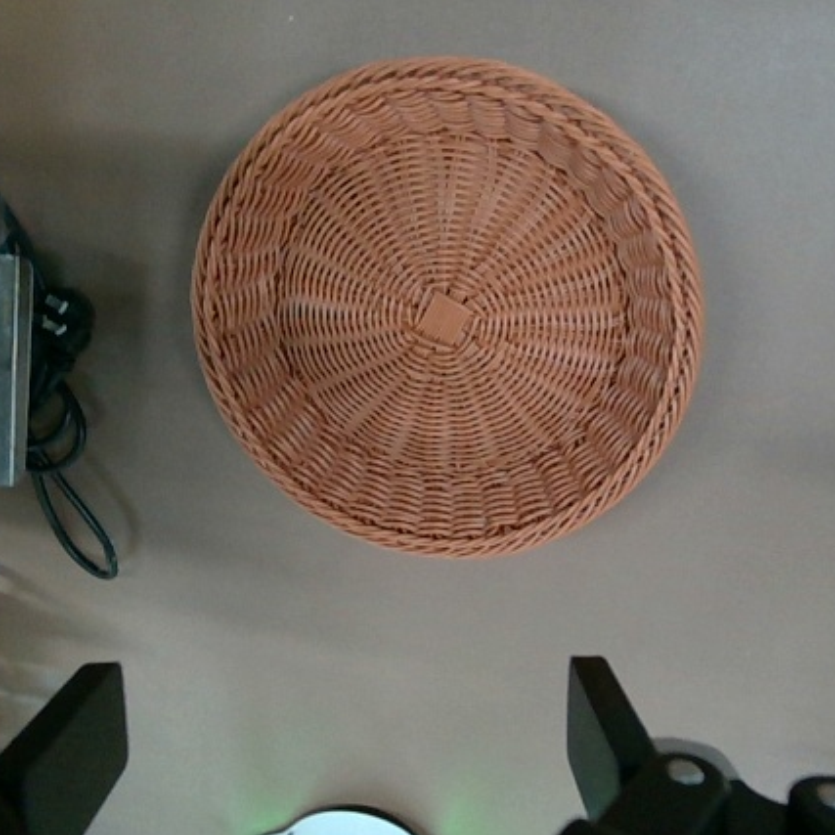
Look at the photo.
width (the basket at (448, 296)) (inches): 11
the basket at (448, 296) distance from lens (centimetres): 47
